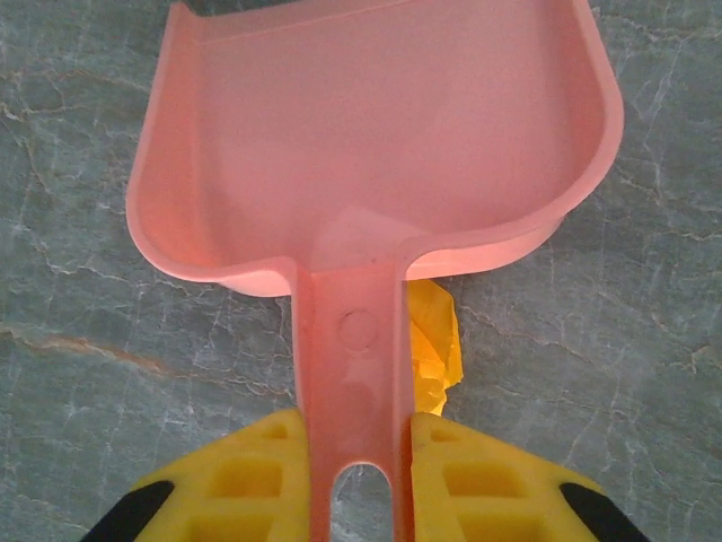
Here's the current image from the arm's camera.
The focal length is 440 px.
The range from the camera to the point at (363,393) is ten centimetres.
Looking at the point at (270,419) and the pink dustpan located at (372,136), the camera sits closer to the point at (270,419).
The camera is separated from the point at (407,480) by eight centimetres.
Straight-line distance, the pink dustpan located at (372,136) to the point at (363,393): nine centimetres.
From the viewpoint of this photo, the point at (146,182) is fourteen centimetres away.
